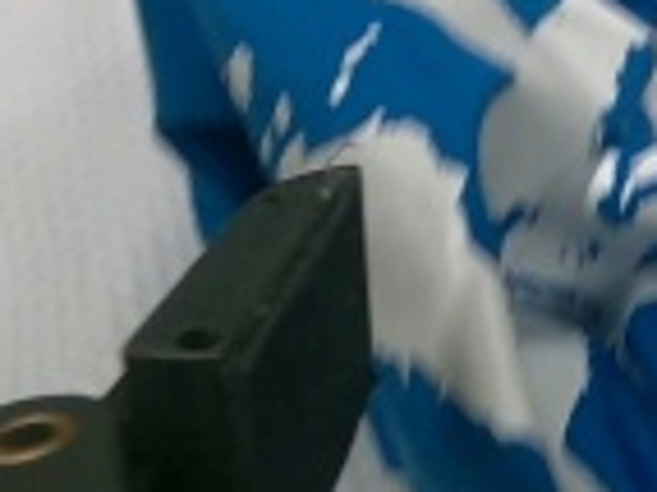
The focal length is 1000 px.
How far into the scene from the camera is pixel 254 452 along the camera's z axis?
0.069 m

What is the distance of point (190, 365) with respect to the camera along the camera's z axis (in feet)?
0.222

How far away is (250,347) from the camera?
2.74 inches

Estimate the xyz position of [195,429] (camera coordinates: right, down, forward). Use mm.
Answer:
(-8, 12, 69)

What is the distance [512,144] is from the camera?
0.160 m

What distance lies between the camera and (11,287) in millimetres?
246

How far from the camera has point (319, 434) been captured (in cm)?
8.2

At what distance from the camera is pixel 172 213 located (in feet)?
0.829

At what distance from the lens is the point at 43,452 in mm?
68

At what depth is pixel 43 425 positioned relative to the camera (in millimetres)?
71

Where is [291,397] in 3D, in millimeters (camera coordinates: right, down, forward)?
(-2, 11, 76)
